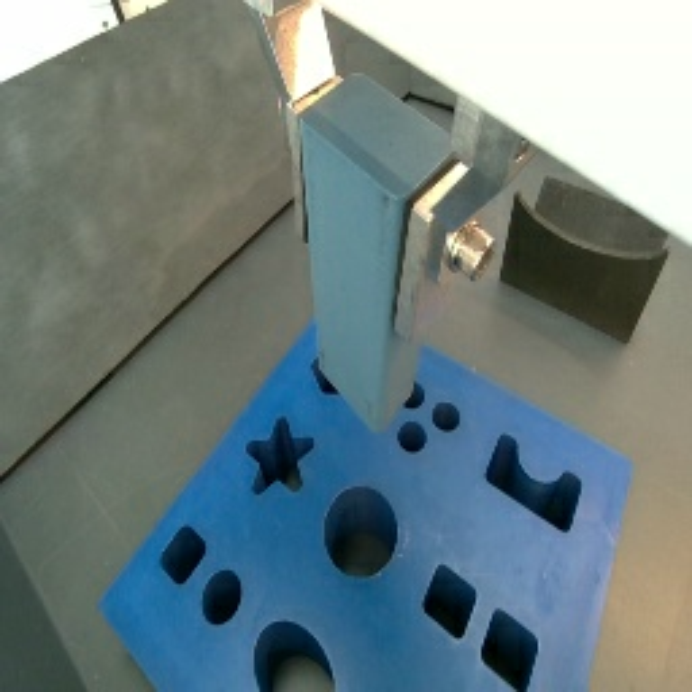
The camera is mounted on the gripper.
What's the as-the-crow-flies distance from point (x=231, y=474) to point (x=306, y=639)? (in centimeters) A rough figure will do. 9 cm.
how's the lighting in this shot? it's bright, with the top right and top left corners washed out to white.
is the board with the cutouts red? no, the board with the cutouts is blue.
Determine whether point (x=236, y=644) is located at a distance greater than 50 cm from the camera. No.
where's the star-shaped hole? in the blue board
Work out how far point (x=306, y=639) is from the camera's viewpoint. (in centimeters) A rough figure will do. 23 cm.
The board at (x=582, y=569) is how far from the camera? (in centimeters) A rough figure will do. 23 cm.
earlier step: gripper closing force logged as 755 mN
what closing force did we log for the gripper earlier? the logged closing force was 755 mN.
